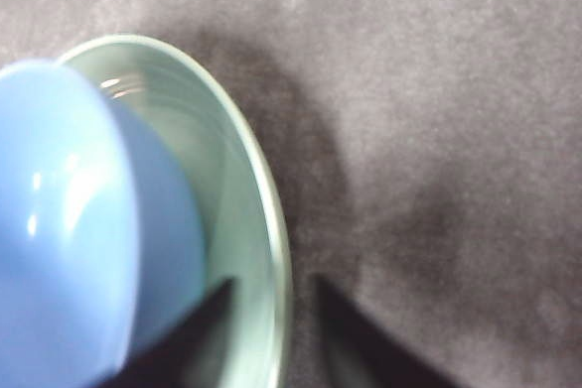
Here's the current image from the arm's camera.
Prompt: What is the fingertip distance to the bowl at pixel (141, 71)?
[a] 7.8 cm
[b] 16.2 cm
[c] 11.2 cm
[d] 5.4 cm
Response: c

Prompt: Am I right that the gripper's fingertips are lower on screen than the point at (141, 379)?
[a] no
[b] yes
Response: a

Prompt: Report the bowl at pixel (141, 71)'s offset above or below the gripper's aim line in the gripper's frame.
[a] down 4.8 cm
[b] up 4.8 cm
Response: b

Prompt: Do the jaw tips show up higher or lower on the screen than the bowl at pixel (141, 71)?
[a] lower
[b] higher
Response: a

